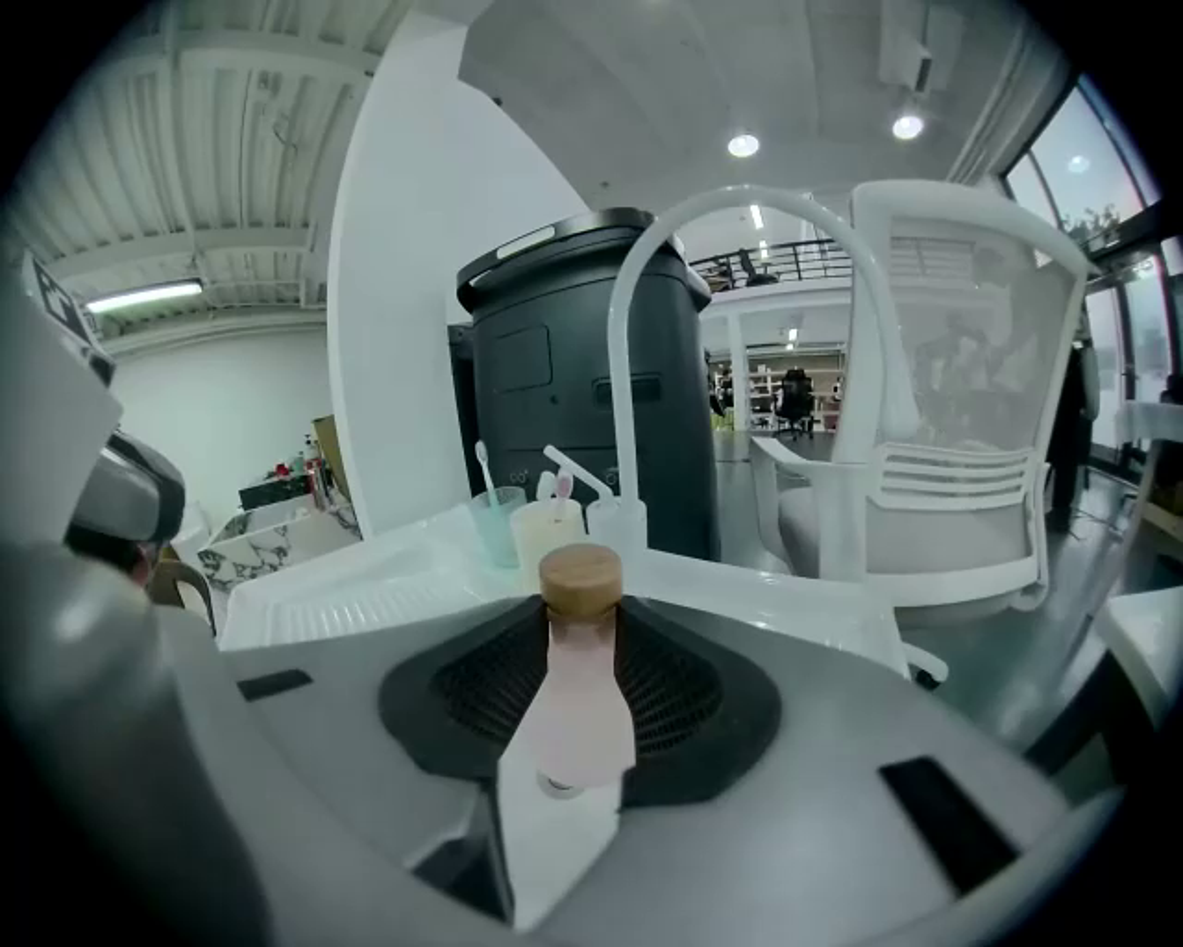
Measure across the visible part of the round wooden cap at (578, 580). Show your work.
Actual size ~ 3.1 cm
Endpoints: (540, 580), (621, 580)
Size in the image = 621 - 540 = 81 px
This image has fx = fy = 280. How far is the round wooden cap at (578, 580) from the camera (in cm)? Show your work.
Distance = focal length * actual size / size in the image = 280 * 3.1 / 81 = 10.7 cm
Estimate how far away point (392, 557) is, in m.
0.413
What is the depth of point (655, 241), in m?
0.168
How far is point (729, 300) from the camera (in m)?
4.533
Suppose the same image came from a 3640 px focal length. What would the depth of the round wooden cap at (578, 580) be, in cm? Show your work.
Distance = focal length * actual size / size in the image = 3640 * 3.1 / 81 = 139.3 cm
